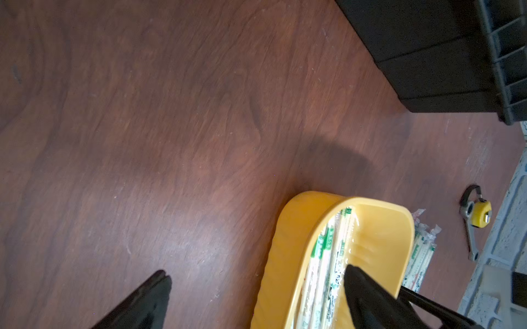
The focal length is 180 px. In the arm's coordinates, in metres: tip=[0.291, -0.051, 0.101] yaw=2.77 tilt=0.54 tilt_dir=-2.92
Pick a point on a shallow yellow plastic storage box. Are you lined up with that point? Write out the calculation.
Shallow yellow plastic storage box: pixel (381, 238)
Spot straight below the gripper: (219, 209)
Error right in the picture ≈ 0.196 m
Error up in the picture ≈ -0.059 m
Picture right, in the arm's axes = (cos(yaw), sin(yaw)) = (cos(2.77), sin(2.77)) = (-0.932, 0.363)
Picture up, in the arm's axes = (-sin(yaw), cos(yaw)) = (-0.363, -0.932)
Move = error right × picture right + error up × picture up = 0.196 × (-0.932, 0.363) + (-0.059) × (-0.363, -0.932) = (-0.161, 0.126) m
Target = tip + move = (0.291, -0.051) + (-0.161, 0.126) = (0.130, 0.075) m
Length of the move = √((-0.161)² + 0.126²) = 0.204 m
Lined up (within 0.02 m)? 0.204 ≥ 0.02, so no
